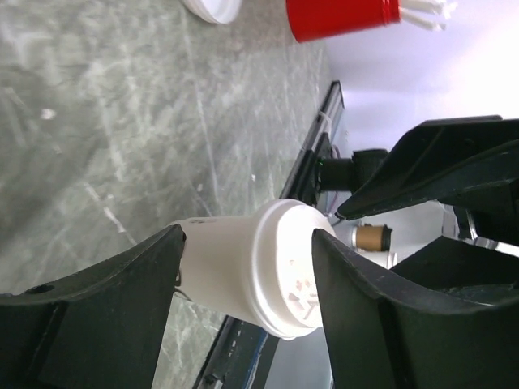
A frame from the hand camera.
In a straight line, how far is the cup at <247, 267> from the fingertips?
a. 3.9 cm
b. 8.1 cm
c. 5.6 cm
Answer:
a
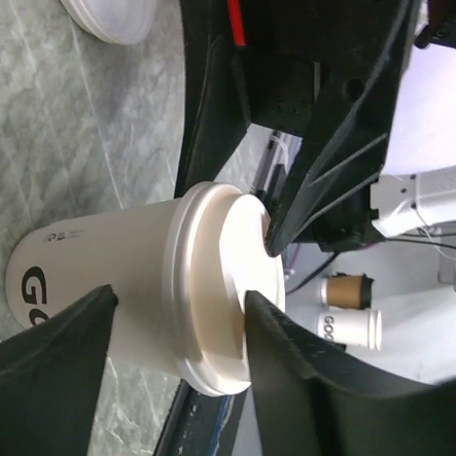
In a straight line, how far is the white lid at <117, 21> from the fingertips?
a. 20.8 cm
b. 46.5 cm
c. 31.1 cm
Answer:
a
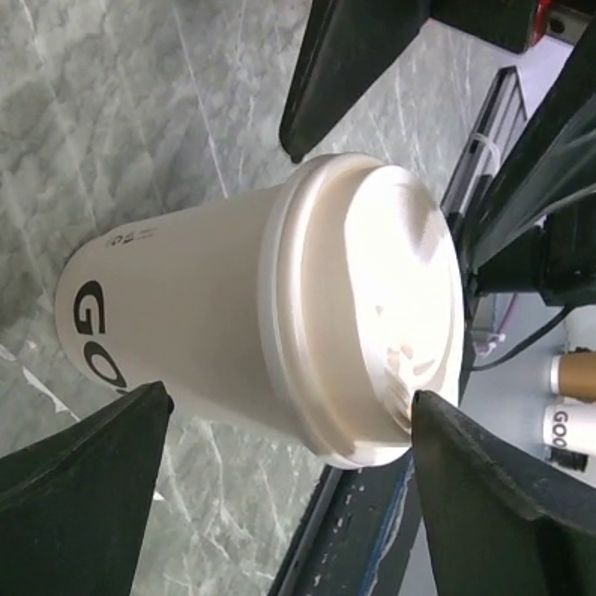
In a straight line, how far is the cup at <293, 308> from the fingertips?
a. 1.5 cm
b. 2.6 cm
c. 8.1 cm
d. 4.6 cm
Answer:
b
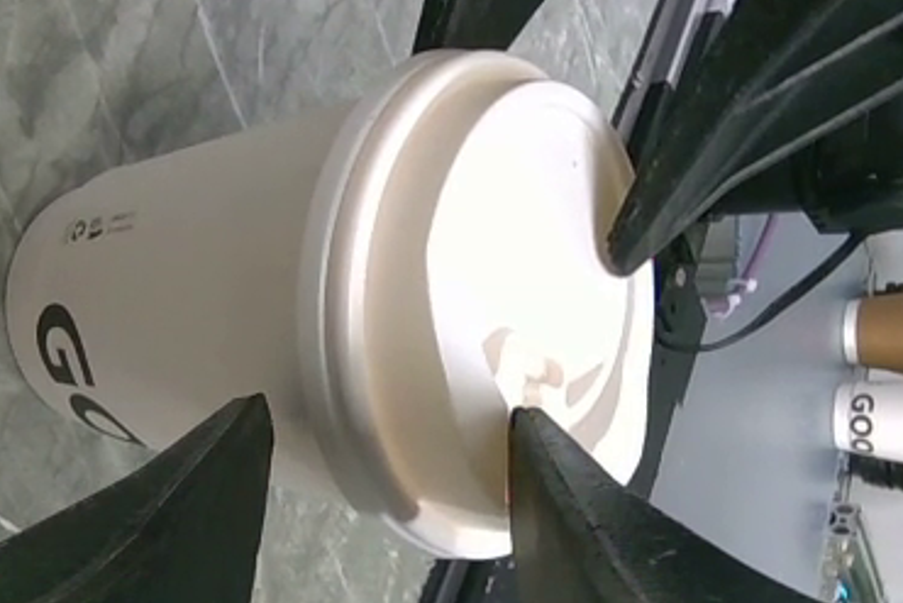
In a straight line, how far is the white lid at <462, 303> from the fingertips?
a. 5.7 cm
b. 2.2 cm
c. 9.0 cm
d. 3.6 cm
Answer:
b
